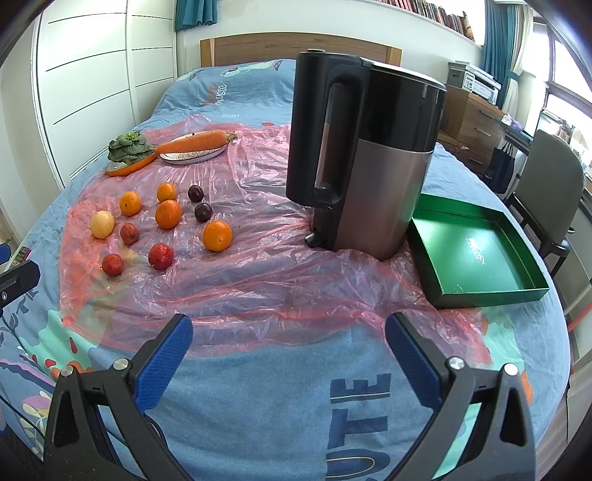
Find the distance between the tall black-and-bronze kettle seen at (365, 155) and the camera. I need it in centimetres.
19.7 cm
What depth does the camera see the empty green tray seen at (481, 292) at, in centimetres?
20.0 cm
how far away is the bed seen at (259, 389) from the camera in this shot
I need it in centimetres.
17.1 cm
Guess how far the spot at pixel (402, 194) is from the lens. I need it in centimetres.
21.9 cm
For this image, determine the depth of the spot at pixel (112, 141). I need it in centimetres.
44.1 cm
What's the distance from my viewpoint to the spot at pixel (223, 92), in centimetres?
96.2 cm
